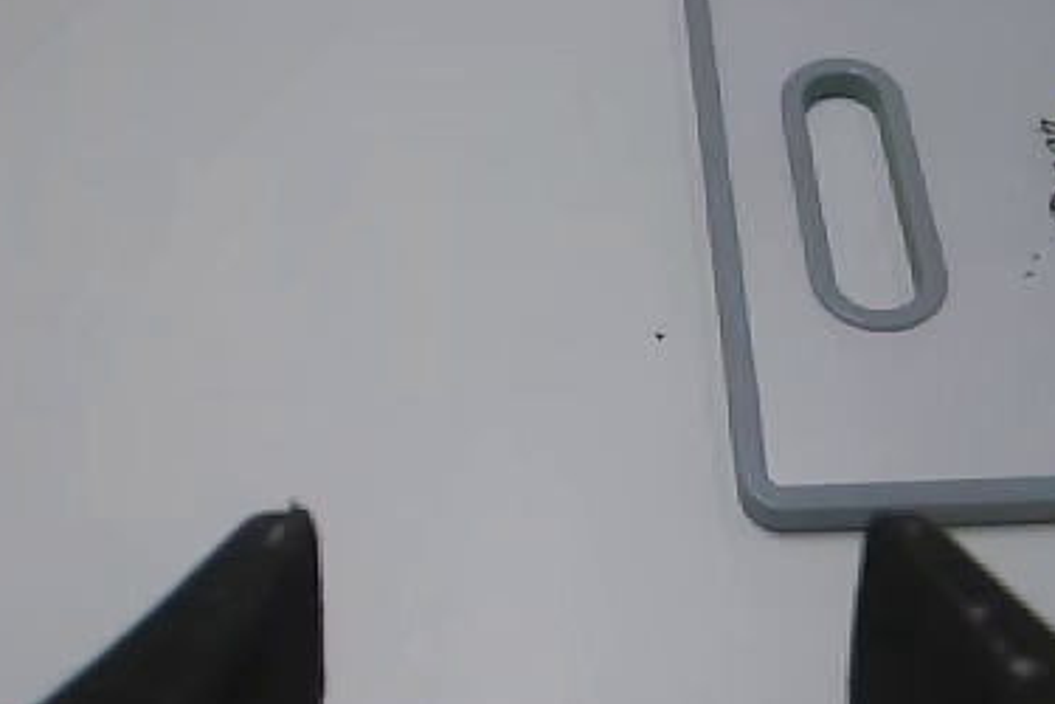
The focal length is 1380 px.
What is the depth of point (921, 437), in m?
0.38
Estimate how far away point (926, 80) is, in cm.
46.2
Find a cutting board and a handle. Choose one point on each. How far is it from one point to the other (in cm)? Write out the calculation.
Cutting board: pixel (988, 322), depth ~ 40.0 cm
Handle: pixel (831, 80), depth ~ 46.6 cm
Difference across the image ~ 8.5 cm
Depth difference = 46.6 - 40.0 = 6.6 cm
Distance = sqrt(difference across the image**2 + depth difference**2) = sqrt(8.5**2 + 6.6**2) = 10.8 cm
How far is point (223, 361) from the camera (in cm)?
41.7
